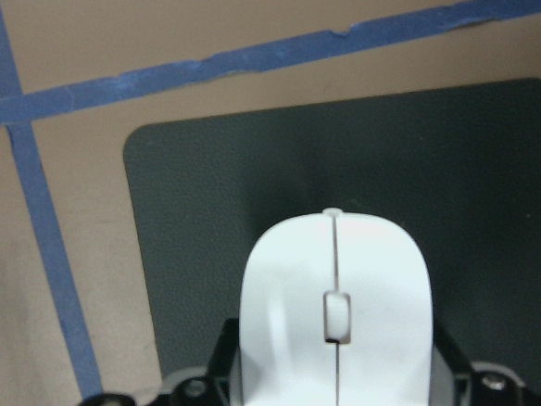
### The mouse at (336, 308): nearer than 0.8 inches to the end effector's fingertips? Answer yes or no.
No.

